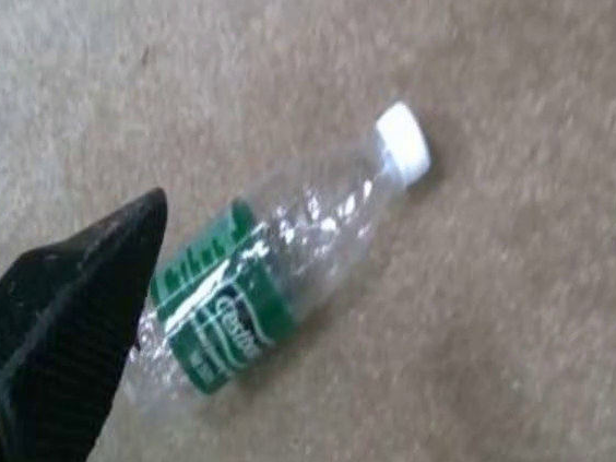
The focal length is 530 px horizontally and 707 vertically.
Figure out whether the surface at (264, 426) or the bottle at pixel (264, 287) is nearer the camera.
[A] the surface at (264, 426) [B] the bottle at pixel (264, 287)
B
which one closer to camera, the surface at (579, 354) or the surface at (213, 38)?
[A] the surface at (579, 354) [B] the surface at (213, 38)
A
Let me know the depth of the surface at (416, 66).
[A] 0.565 metres [B] 0.314 metres
B
i need the depth for the surface at (584, 455)
[A] 0.107 metres [B] 0.167 metres [C] 0.261 metres
C
Measure the bottle at pixel (264, 287) to the surface at (213, 38), straight line.
[A] 0.032 metres [B] 0.069 metres [C] 0.014 metres [D] 0.152 metres
D
Is it the surface at (1, 439) or the surface at (511, 320) that's farther from the camera?
[A] the surface at (1, 439) [B] the surface at (511, 320)
B
